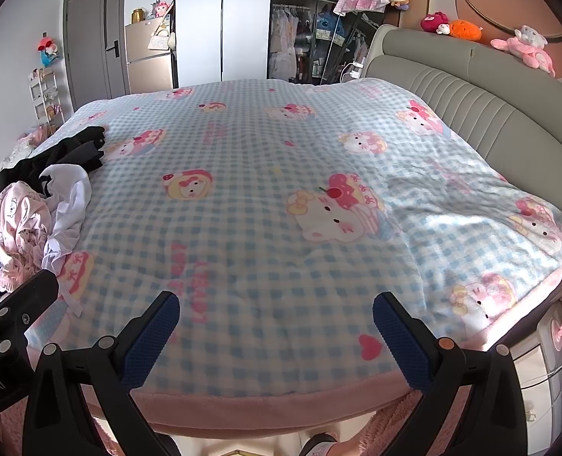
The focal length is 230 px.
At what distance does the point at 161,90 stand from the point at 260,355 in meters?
2.244

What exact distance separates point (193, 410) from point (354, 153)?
65.6 centimetres

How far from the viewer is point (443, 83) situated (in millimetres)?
652

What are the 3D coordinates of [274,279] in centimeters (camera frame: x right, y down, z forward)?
(-0.9, 7.0, 31.4)

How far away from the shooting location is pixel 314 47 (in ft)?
5.124

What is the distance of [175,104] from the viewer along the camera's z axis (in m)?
0.874

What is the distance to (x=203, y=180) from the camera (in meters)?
0.476

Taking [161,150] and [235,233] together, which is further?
[161,150]

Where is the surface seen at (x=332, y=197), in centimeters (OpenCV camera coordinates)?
(10.5, -6.2, 46.4)

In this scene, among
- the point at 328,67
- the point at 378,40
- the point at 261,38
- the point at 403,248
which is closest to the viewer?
the point at 403,248

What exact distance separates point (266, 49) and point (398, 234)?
74.15 inches

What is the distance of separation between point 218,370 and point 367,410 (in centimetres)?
18.7

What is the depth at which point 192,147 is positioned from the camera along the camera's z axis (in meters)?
0.592

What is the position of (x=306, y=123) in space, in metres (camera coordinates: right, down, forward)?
(0.091, -0.365, 0.755)

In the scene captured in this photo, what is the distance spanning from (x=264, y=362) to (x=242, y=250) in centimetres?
16.8

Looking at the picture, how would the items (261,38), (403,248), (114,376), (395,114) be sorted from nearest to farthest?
(114,376) < (403,248) < (395,114) < (261,38)

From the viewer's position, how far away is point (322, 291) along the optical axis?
0.300 m

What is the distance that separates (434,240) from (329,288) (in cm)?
23.1

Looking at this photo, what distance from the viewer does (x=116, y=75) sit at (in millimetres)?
1654

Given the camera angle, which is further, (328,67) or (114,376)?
(328,67)

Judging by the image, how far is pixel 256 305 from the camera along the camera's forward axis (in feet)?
0.934

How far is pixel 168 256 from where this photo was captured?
32.6 cm

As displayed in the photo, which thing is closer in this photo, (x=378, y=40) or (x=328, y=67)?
(x=378, y=40)
